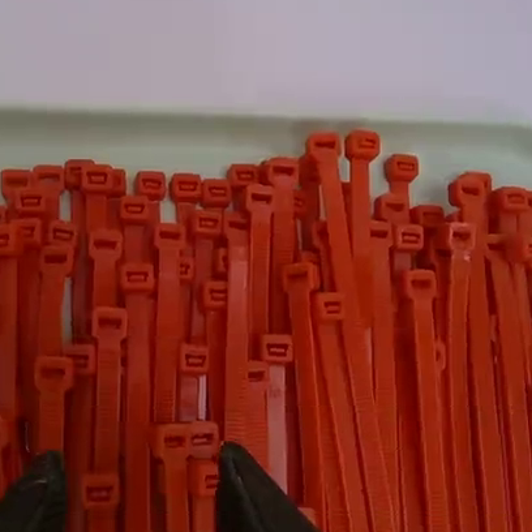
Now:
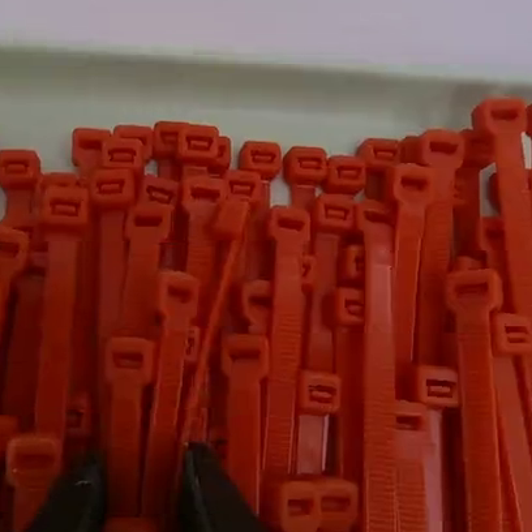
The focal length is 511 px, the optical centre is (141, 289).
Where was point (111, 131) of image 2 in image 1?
[31, 170]
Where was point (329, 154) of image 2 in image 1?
[202, 178]
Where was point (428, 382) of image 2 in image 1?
[268, 346]
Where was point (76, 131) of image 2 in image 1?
[3, 171]
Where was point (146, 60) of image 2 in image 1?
[57, 112]
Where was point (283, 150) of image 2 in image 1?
[167, 177]
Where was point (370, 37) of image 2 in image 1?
[237, 80]
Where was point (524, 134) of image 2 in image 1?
[343, 158]
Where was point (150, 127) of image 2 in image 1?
[61, 165]
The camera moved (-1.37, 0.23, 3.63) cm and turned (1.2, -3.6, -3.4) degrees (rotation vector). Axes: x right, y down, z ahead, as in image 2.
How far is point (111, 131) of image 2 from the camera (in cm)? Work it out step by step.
In image 1: (31, 170)
Lens distortion: small
Without the rotation = (31, 170) rotated by (-1.2, 3.6, 3.4) degrees = (71, 177)
Parallax in y = 177 - 131 = 46 px
Pixels from centre = 177 - 289 = -112 px
Depth = (focal length * move down - pixels from centre * move ahead) / parallax = (511 * 0.23 - (-112) * 3.63) / 46 = (117.53 - (-406.56)) / 46 = 524.09 / 46 = 11.4 cm
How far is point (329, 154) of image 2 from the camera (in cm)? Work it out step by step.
In image 1: (202, 178)
Lens distortion: small
Without the rotation = (202, 178) rotated by (-1.2, 3.6, 3.4) degrees = (241, 193)
Parallax in x = 241 - 329 = -88 px
Pixels from centre = 241 - 141 = 100 px
Depth = (focal length * move right - pixels from centre * move ahead) / parallax = (511 * (-1.37) - 100 * 3.63) / (-88) = (-700.07 - 363) / (-88) = -1063.07 / (-88) = 12.1 cm
